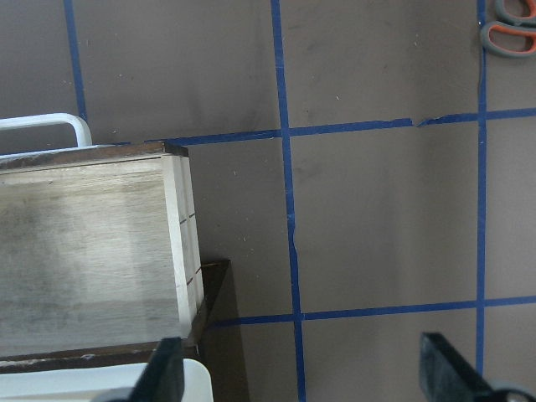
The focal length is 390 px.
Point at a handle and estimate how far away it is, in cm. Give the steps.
Pixel: (511, 31)
Endpoints: (505, 56), (511, 26)
Apparent size = √((511 − 505)² + (56 − 26)²) = 31 px
Real size ≈ 3.5 cm
Distance = focal length × real size ÷ apparent size = 390 × 3.5 ÷ 31 = 44.0 cm
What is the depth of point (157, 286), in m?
0.371
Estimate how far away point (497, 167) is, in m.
0.475
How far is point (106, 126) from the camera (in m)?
0.474
